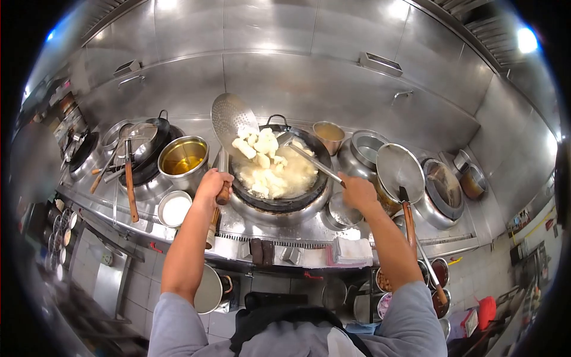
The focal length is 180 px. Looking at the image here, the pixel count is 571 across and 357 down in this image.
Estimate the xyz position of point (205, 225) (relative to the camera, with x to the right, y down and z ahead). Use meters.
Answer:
(-0.190, 0.096, 0.373)

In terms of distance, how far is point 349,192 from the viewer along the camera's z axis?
46.4cm

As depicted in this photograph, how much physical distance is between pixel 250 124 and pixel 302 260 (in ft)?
2.00

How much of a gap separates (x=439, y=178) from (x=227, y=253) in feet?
4.92

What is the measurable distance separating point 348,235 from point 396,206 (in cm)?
26.1

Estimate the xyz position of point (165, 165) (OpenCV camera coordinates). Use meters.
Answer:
(-0.562, -0.078, 0.689)

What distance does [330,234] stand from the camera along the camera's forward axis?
795 mm

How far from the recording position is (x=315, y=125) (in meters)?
1.03

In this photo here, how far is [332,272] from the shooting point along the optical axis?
1.02 m

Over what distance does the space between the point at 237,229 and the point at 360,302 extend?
2.393 feet

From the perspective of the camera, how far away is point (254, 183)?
688 millimetres

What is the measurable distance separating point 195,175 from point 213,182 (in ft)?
1.16

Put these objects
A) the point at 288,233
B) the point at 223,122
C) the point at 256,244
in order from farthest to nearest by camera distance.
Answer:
the point at 288,233 > the point at 223,122 > the point at 256,244

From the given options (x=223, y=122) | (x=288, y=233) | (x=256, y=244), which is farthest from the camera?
(x=288, y=233)

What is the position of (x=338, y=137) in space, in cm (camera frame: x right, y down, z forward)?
(28.2, -26.4, 102.1)

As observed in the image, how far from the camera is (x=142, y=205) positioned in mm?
768

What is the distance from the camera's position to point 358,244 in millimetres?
660

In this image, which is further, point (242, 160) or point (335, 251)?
point (242, 160)

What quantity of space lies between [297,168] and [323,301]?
2.507 ft

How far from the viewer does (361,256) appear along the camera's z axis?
60.7 centimetres

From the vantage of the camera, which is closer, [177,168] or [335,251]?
[335,251]

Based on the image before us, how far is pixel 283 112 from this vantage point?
1.28 meters

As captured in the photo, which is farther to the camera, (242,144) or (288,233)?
(288,233)
